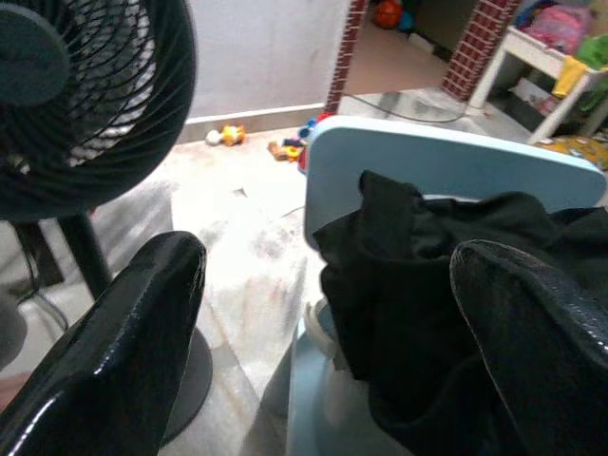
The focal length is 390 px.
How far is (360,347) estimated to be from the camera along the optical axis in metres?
0.263

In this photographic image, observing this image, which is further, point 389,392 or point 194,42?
point 194,42

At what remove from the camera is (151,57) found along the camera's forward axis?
0.317 meters

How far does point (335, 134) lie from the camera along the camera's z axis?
16.17 inches

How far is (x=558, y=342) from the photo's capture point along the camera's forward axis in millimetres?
63

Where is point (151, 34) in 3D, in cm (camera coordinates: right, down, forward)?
(-12.3, -15.7, 30.8)

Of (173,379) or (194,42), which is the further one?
(194,42)

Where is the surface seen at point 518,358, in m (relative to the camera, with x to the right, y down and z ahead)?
(0.042, 0.025, 0.074)

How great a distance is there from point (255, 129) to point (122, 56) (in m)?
1.092

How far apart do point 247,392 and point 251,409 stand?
0.116 feet

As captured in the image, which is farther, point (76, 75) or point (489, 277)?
point (76, 75)

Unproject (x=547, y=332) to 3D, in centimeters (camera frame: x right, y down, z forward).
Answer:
(4.2, 1.8, 6.5)

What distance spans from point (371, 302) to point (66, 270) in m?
0.882

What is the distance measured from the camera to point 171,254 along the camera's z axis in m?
0.084

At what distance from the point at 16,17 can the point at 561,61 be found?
185.0 centimetres

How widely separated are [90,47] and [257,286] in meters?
0.740

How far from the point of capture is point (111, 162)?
330 millimetres

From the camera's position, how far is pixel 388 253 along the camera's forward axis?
27.9cm

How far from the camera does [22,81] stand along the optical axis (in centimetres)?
26.4

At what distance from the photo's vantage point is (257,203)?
1.164 m

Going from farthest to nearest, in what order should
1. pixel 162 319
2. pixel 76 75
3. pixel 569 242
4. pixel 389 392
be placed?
1. pixel 569 242
2. pixel 76 75
3. pixel 389 392
4. pixel 162 319

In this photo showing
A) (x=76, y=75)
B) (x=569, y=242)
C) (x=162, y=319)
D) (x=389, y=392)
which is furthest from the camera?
(x=569, y=242)

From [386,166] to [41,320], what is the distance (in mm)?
804
